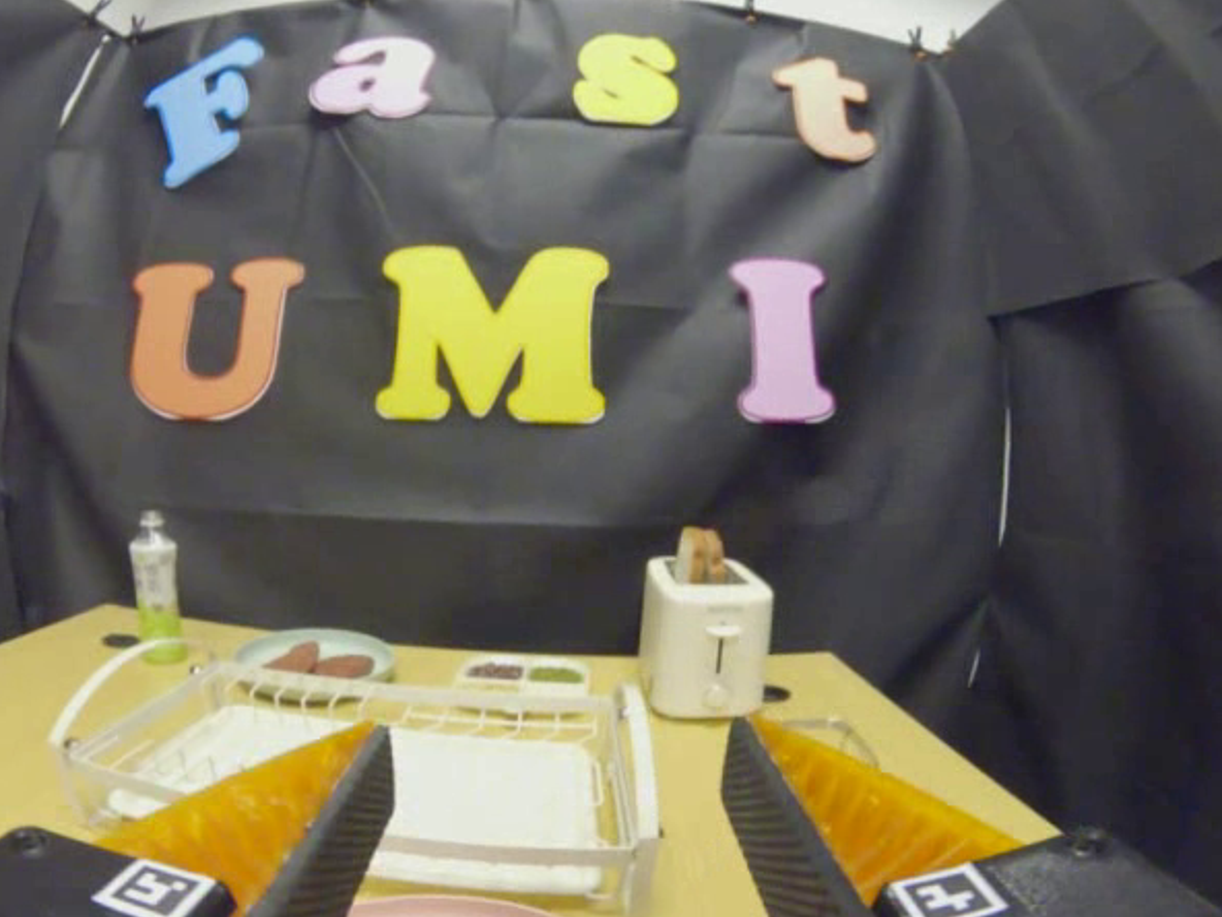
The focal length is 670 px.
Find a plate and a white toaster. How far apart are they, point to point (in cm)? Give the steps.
Plate: pixel (345, 641), depth ≈ 82.4 cm
White toaster: pixel (702, 651), depth ≈ 65.7 cm
Difference in the image plane ≈ 43.6 cm
Depth difference = 82.4 - 65.7 = 16.7 cm
Straight-line distance = √(difference in the image plane² + depth difference²) = √(43.6² + 16.7²) = 46.7 cm
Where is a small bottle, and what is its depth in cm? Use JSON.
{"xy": [151, 554], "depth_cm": 65.8}
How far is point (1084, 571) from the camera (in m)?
0.77
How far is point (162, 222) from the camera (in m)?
0.90
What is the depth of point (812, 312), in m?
1.02
